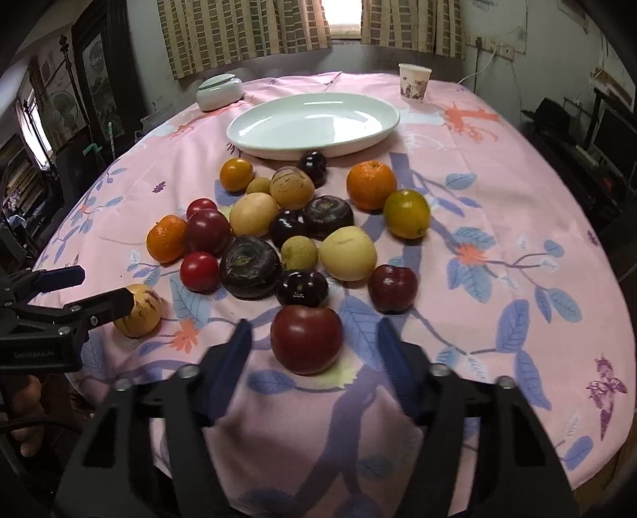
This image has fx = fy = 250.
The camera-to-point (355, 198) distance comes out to 8 inches.
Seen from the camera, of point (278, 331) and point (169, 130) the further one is point (169, 130).
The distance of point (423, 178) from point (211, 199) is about 9 inches.
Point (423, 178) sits 9 inches from the camera.
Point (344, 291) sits 7 inches from the camera.
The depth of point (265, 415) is 4 inches.
